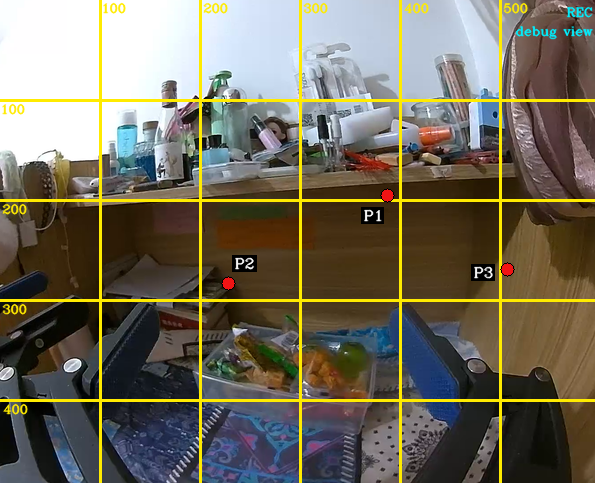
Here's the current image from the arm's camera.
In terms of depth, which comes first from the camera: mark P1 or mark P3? Mark P3
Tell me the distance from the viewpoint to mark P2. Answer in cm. ~58.3 centimeters
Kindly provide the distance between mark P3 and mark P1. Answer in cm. ~24.5 centimeters
